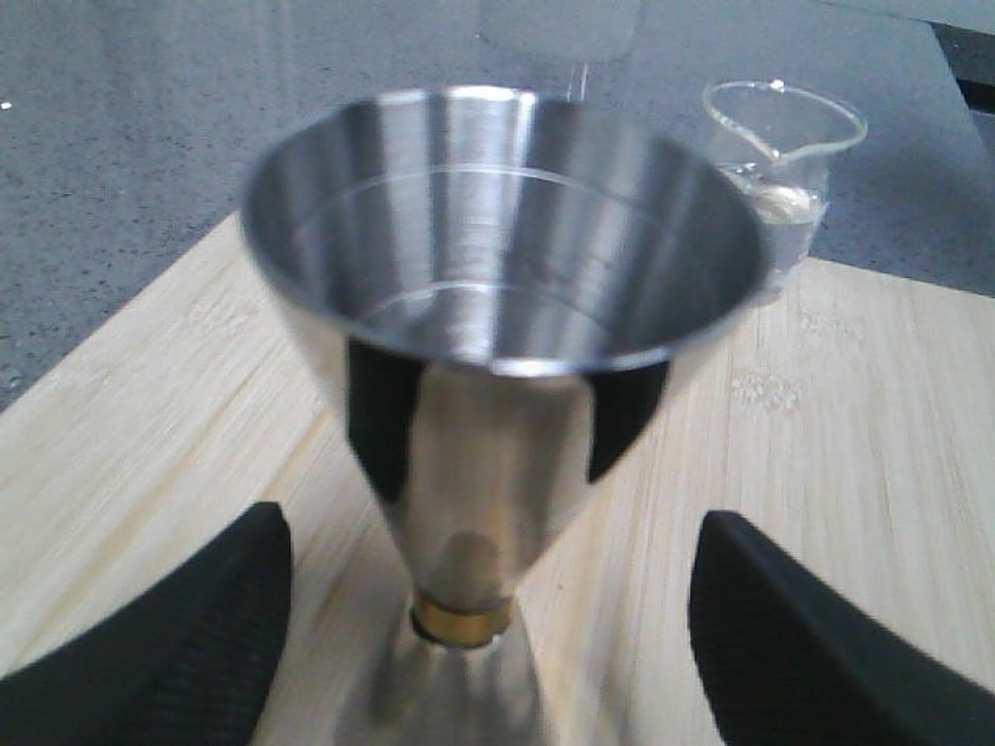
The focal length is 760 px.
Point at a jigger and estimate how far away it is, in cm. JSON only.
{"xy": [495, 263], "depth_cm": 9.3}
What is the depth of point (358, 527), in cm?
17.7
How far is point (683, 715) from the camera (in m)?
0.151
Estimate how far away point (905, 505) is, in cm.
19.9
